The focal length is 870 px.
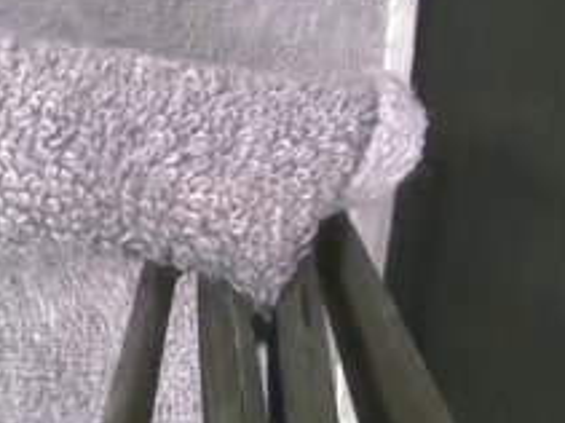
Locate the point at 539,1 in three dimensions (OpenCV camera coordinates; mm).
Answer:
(52, -43, 187)

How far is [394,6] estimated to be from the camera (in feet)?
0.611

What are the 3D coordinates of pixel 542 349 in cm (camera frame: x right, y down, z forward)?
(5.6, 3.0, 19.6)

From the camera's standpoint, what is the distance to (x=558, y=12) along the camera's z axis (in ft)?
0.616

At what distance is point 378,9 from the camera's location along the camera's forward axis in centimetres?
18.6

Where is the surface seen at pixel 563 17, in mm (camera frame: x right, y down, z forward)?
(57, -40, 188)

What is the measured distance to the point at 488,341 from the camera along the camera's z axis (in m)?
0.195

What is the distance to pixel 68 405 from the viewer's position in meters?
0.188

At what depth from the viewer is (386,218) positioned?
0.190 m

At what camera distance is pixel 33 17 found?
0.605 feet

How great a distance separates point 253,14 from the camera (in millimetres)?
186

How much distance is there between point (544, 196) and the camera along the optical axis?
7.57 inches
